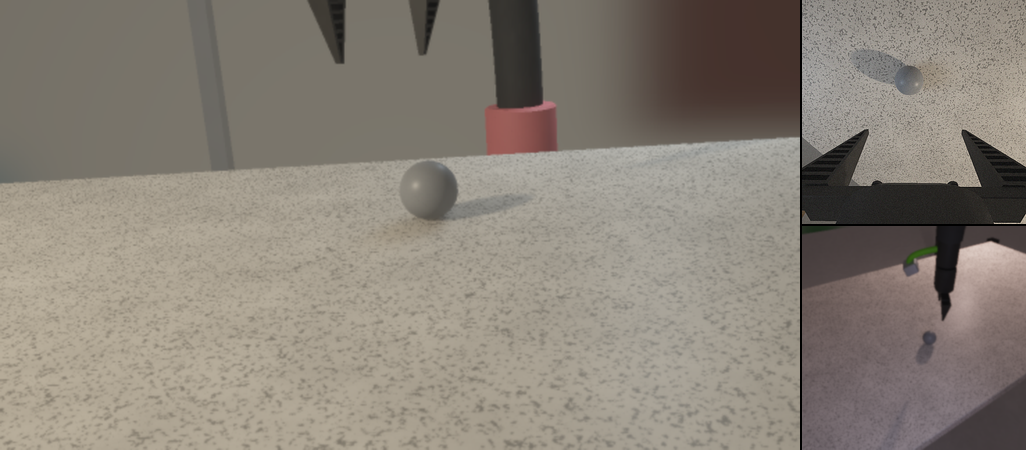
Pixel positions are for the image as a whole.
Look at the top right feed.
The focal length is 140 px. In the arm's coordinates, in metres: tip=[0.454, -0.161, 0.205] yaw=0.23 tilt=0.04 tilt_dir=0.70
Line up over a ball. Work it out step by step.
Ball: pixel (909, 80)
Going straight down, the gripper lands at: (913, 93)
Offset right in the picture: about -0.006 m
Offset up in the picture: about 0.031 m
Picture right, in the arm's axes = (cos(yaw), sin(yaw)) = (cos(0.23), sin(0.23)) = (0.974, 0.228)
Picture up, in the arm's axes = (-sin(yaw), cos(yaw)) = (-0.228, 0.974)
Move = offset right * picture right + offset up * picture up = -0.006 * (0.974, 0.228) + 0.031 * (-0.228, 0.974) = (-0.013, 0.029) m
Goal = tip + move = (0.454, -0.161) + (-0.013, 0.029) = (0.441, -0.132) m
Distance to move = sqrt((-0.013)^2 + 0.029^2) = 0.032 m
Lined up already (within 0.02 m)? 0.032 >= 0.02, so no
